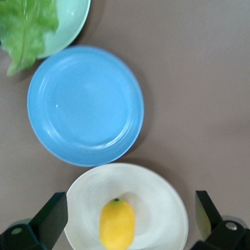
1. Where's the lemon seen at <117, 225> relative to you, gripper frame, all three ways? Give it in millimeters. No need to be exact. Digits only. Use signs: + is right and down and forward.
-34, 135, 168
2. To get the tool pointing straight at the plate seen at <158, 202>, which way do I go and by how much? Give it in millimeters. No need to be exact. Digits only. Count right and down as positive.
36, 119
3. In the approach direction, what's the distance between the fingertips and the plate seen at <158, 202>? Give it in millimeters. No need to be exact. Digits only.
209
